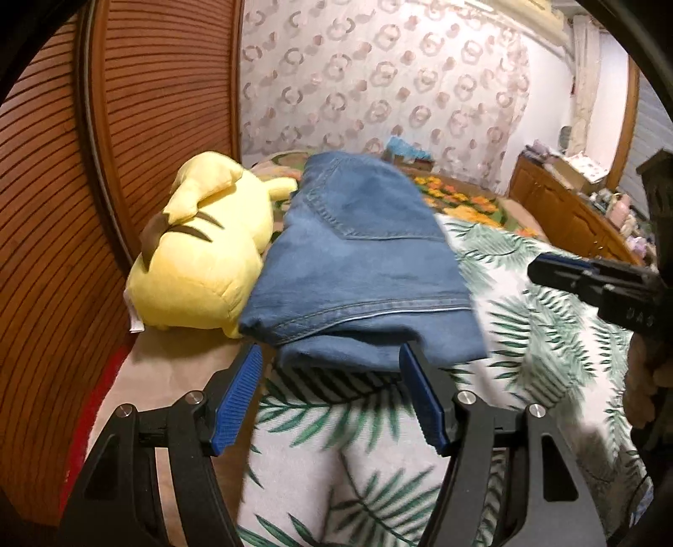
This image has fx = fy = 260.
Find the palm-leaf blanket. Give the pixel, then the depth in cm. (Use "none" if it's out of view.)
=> x=539, y=337, 19.5 cm
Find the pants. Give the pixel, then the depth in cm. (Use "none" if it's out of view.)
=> x=353, y=261, 17.6 cm
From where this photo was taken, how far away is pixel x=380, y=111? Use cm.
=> Maybe 153.3 cm.
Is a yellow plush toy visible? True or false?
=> True
